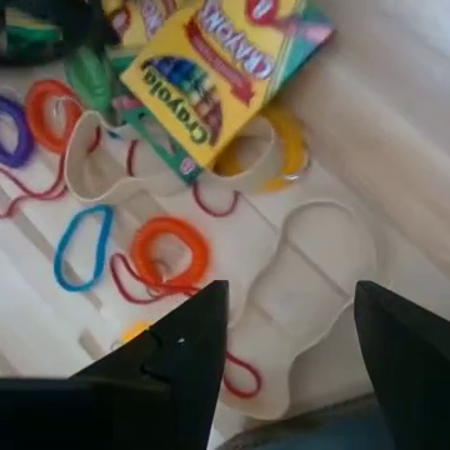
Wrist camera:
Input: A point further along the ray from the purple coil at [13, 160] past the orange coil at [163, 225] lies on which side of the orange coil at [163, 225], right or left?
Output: right
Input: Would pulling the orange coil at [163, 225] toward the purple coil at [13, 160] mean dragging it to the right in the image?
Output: no
